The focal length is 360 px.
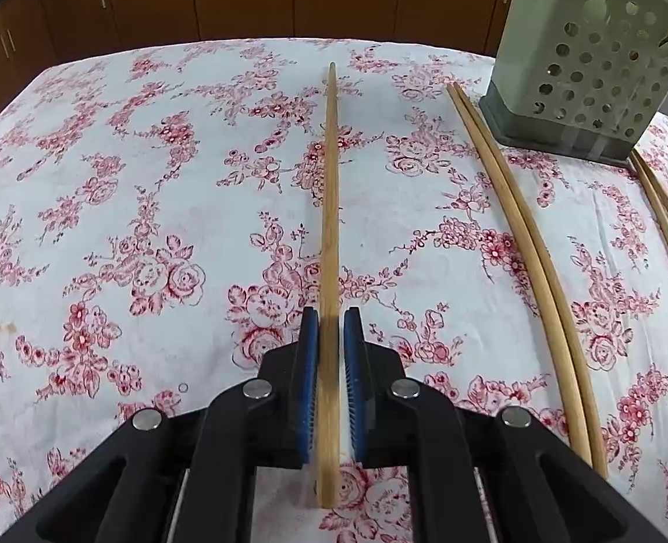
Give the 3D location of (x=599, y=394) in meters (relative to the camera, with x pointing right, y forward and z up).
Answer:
(0.111, 0.115, -0.056)

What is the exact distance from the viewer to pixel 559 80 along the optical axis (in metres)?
0.156

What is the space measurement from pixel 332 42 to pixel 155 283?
242mm

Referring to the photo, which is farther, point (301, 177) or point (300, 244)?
point (301, 177)

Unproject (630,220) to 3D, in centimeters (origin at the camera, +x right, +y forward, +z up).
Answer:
(19.0, 17.0, 2.6)

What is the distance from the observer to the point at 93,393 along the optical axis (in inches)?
4.24

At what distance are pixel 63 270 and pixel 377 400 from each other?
0.150 m

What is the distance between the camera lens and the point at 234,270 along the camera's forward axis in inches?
5.60

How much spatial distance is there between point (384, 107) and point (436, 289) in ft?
0.429

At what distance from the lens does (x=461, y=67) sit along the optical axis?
0.816 feet

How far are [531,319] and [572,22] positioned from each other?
154mm

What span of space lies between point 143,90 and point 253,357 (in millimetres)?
223

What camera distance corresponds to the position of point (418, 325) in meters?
0.133

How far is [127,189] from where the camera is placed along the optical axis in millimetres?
164

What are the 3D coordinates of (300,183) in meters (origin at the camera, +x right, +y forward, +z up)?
(-0.016, 0.170, 0.043)

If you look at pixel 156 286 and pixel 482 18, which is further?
pixel 482 18

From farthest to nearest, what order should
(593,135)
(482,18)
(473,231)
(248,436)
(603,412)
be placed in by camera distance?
(482,18), (593,135), (473,231), (603,412), (248,436)

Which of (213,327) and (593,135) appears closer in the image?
(213,327)

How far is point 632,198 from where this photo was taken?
18.2 centimetres

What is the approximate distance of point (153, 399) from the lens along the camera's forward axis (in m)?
0.111

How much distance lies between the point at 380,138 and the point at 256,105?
0.267 feet

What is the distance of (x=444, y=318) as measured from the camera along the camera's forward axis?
0.135 metres

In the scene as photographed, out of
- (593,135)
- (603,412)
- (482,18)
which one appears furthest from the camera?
(482,18)
